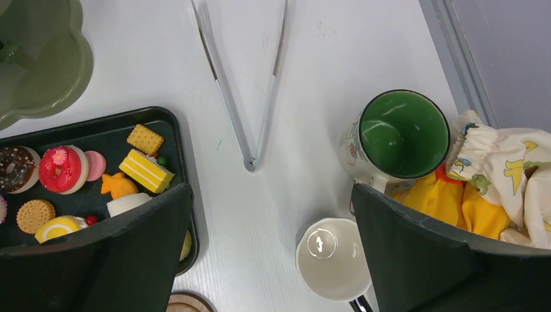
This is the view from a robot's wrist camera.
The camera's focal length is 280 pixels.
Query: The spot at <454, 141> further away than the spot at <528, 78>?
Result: no
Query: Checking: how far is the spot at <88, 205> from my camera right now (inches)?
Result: 16.0 inches
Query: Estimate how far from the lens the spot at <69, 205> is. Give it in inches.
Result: 16.0 inches
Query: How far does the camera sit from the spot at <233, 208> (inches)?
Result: 15.9 inches
